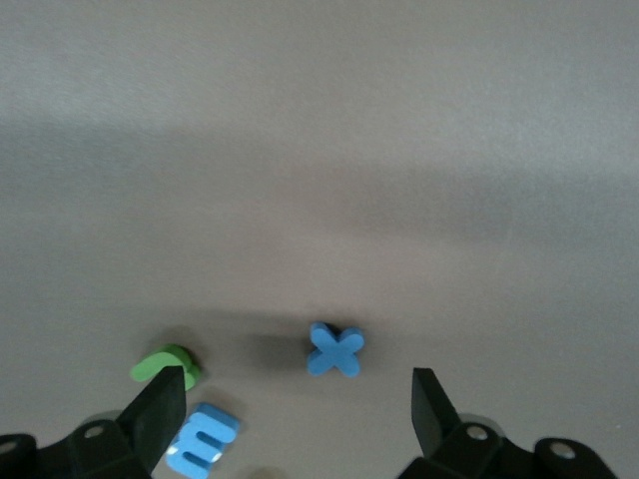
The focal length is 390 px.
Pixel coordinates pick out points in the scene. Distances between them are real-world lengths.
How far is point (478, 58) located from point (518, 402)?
16.3 centimetres

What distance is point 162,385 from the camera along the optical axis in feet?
0.433

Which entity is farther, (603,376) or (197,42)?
(603,376)

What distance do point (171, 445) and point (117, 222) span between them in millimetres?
111

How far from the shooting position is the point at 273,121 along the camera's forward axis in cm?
15.9

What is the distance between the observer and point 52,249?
17.1 centimetres

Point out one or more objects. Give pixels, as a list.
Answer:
- green letter (163, 362)

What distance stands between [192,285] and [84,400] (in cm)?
8.3

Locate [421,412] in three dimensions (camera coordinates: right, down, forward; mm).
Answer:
(35, 59, 134)

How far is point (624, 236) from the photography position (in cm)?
17.3

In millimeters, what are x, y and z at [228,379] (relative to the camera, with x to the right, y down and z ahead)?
(-46, 66, 187)

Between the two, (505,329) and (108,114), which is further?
(505,329)

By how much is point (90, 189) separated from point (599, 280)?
232 millimetres

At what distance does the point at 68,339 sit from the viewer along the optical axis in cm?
18.1

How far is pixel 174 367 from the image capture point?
0.145m

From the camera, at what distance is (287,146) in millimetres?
162

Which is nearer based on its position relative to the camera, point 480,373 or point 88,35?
point 88,35

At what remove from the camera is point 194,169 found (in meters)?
0.163
